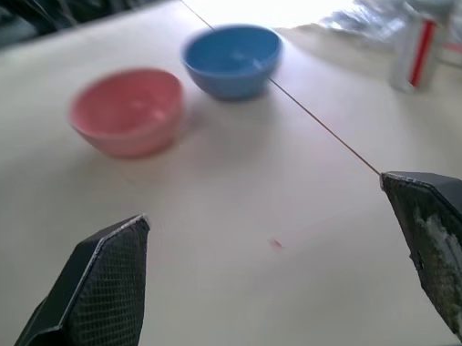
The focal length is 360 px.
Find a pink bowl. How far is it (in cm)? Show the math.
Pixel: (127, 115)
Endpoints: (70, 113), (181, 113)
Span in pixels = 181 - 70 = 111 px
True span ≈ 13.1 cm
Depth = focal length × true span / span in pixels = 360 × 13.1 / 111 = 42.5 cm
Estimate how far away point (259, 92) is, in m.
0.47
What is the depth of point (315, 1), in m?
0.58
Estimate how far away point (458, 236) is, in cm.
6.6
